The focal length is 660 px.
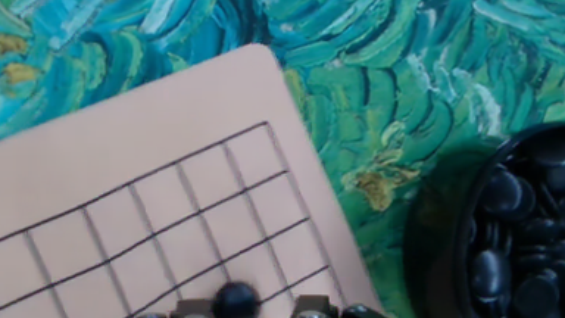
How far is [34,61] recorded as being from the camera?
260mm

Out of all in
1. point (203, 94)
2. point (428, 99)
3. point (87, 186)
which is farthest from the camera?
point (428, 99)

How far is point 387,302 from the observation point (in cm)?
31.8

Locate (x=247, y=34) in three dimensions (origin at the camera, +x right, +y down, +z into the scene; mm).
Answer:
(-16, -56, 297)

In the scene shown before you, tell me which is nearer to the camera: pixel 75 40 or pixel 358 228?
pixel 75 40

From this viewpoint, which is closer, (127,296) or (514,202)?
(127,296)

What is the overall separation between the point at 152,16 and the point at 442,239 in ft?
0.520

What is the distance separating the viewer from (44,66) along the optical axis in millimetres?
261

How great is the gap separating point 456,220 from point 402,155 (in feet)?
0.169

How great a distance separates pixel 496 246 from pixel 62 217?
0.186 meters

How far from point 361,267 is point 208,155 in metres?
0.090

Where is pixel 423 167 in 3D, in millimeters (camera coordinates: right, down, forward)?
(69, 4, 331)

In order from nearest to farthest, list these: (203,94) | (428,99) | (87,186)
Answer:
(87,186), (203,94), (428,99)

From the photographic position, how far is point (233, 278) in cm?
28.8

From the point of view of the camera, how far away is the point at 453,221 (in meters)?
0.288

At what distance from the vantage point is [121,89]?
272 millimetres

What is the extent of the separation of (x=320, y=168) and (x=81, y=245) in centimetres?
11.1

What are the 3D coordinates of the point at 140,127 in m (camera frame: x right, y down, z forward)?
(-0.059, -0.013, 0.275)

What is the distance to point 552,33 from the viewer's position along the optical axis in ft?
1.211

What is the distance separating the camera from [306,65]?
308 mm

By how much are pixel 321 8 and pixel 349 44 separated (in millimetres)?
22

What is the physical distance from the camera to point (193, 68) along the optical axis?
28.5 cm
